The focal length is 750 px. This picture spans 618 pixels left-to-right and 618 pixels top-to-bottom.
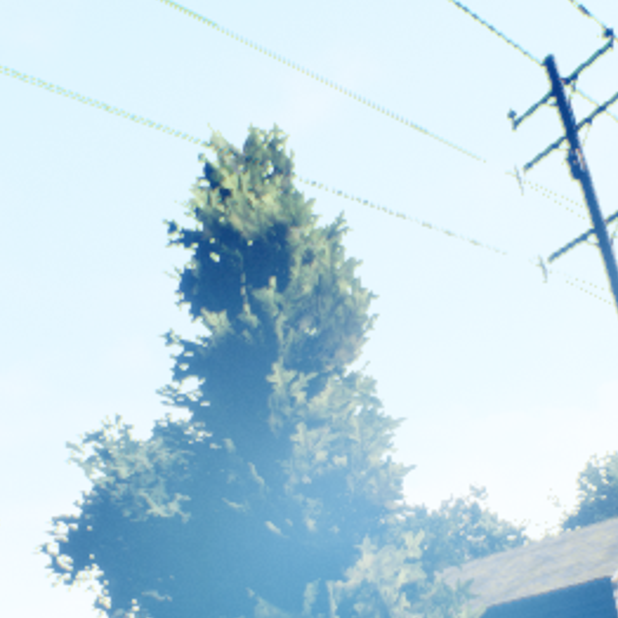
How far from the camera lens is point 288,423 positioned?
70.1 ft

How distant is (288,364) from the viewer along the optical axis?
20591mm

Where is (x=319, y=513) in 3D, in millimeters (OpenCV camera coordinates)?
(295, 5280, 18890)

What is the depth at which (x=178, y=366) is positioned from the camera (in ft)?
70.0

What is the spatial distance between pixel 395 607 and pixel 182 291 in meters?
11.4

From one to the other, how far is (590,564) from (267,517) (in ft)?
27.8

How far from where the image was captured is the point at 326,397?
19841 millimetres

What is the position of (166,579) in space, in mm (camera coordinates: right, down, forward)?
(-8019, 15443, 42124)

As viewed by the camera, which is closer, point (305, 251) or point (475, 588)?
point (475, 588)

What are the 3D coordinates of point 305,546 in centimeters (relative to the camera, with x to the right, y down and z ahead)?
(-8, 589, 1807)

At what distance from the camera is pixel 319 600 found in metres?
18.4

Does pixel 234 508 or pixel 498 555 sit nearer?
pixel 234 508

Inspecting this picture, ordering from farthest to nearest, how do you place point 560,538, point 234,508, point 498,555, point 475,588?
point 498,555
point 560,538
point 475,588
point 234,508

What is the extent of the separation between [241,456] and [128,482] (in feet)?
92.3

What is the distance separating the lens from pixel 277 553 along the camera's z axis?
739 inches

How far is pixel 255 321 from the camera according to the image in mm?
20562

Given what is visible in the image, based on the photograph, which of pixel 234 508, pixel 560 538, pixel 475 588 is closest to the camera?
pixel 234 508

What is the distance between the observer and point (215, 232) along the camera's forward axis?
2366 centimetres

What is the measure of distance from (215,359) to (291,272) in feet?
11.6

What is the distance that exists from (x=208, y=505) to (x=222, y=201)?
961 centimetres

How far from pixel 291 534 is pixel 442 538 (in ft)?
12.6

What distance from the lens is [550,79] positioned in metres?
12.5

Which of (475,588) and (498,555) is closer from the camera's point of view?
(475,588)
